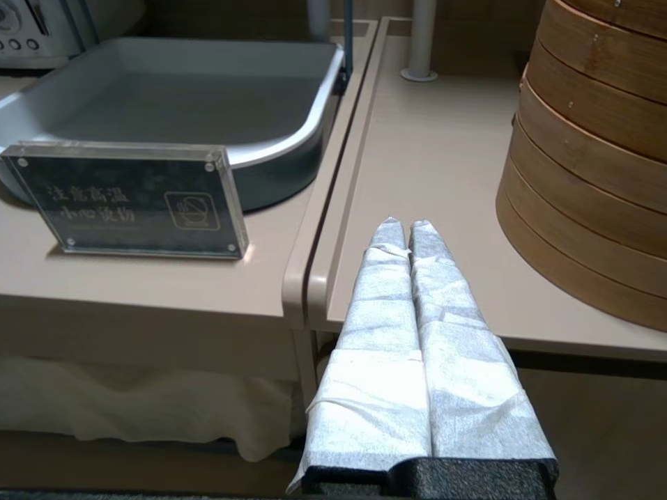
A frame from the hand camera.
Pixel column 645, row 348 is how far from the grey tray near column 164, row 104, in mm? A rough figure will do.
498 mm
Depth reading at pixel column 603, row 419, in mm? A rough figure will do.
300 mm
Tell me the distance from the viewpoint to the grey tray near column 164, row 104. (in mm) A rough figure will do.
508 mm
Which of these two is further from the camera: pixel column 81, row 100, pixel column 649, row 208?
Pixel column 81, row 100
